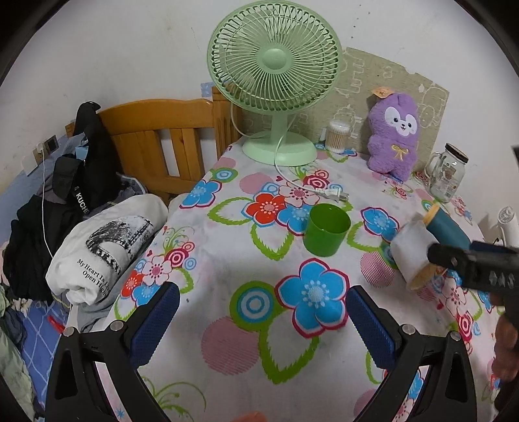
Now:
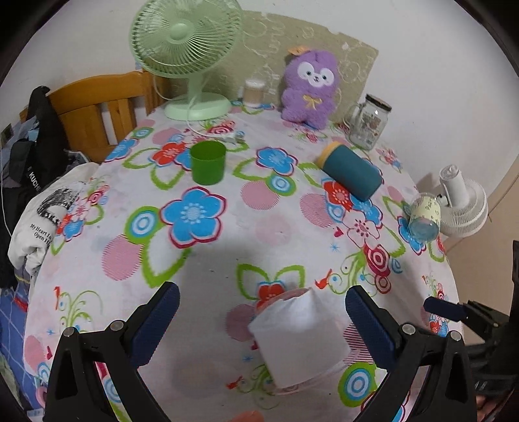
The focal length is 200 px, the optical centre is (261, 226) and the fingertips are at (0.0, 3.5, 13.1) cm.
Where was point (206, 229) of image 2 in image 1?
[332, 313]
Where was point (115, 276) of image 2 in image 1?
[223, 369]
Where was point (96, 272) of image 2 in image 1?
[193, 362]
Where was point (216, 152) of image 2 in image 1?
[343, 223]
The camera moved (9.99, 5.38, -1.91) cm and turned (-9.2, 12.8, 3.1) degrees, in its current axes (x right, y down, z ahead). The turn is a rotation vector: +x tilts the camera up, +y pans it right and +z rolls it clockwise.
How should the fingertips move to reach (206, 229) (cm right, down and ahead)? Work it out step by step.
Same point in image 1: (332, 313)
Lens distortion: too large to triangulate
Estimated depth ≈ 23.0 cm
Right of the camera ≈ -6.5 cm
Down from the camera ≈ 0.3 cm
From the fingertips = (right, down, depth) − fingertips = (-6.5, 0.3, 23.0) − (0.0, 3.5, 13.1) = (-6.5, -3.2, 9.9) cm
Between the fingers? no
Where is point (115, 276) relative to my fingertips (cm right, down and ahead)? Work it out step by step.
Same point in image 1: (223, 369)
Lens distortion: too large to triangulate
Estimated depth ≈ 17.3 cm
Right of the camera ≈ -16.2 cm
Down from the camera ≈ 5.5 cm
From the fingertips = (right, down, depth) − fingertips = (-16.2, 5.5, 17.3) − (0.0, 3.5, 13.1) = (-16.2, 2.0, 4.2) cm
Between the fingers? no
